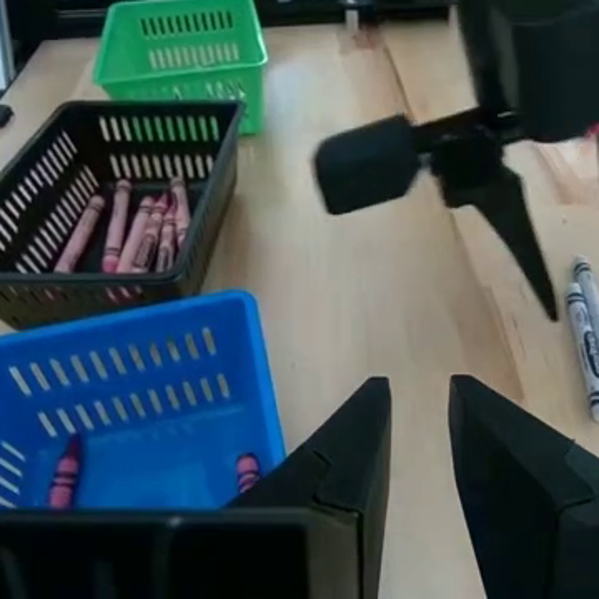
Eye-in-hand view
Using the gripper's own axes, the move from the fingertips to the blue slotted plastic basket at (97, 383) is 11.8 centimeters left, 4.7 centimeters down and 8.9 centimeters forward.
